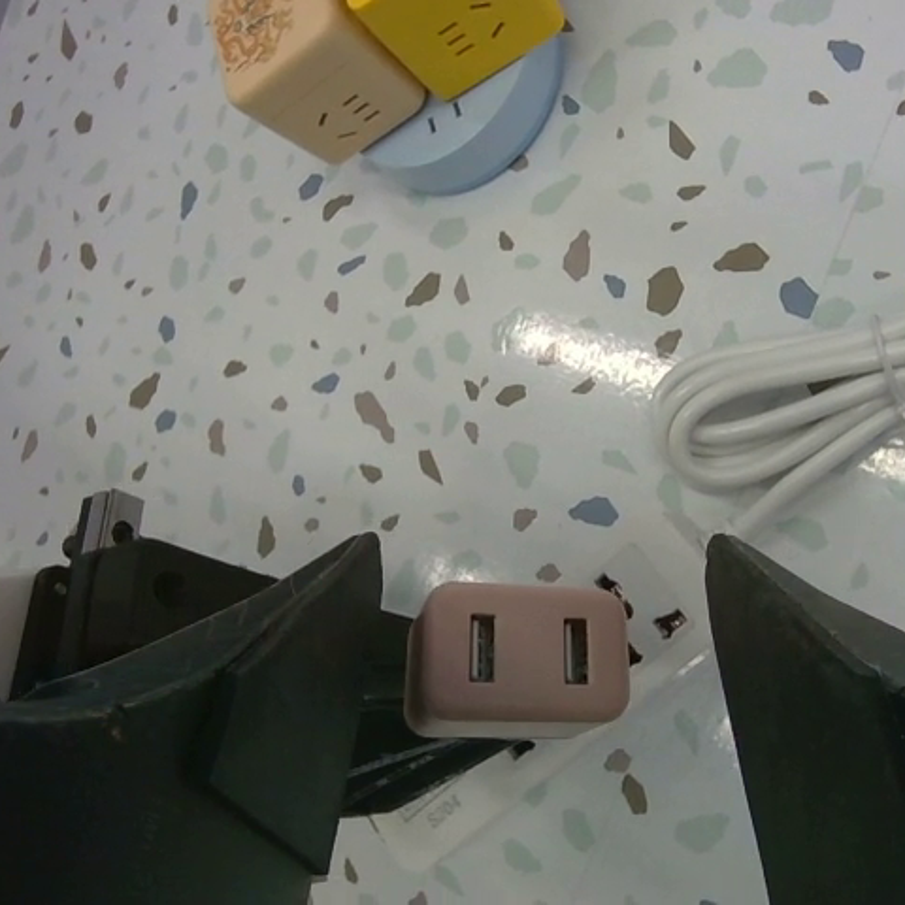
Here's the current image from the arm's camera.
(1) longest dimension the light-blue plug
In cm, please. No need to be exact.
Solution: 8
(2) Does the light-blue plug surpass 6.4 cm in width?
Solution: No
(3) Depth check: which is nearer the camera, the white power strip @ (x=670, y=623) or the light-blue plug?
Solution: white power strip
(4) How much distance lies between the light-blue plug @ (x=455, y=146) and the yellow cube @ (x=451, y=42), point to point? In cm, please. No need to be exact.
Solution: 4
